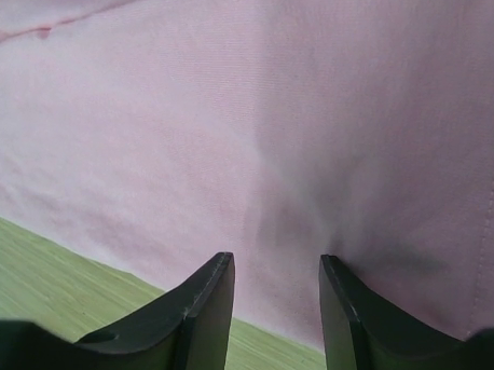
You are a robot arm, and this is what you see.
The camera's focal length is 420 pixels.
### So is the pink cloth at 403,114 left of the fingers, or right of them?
right

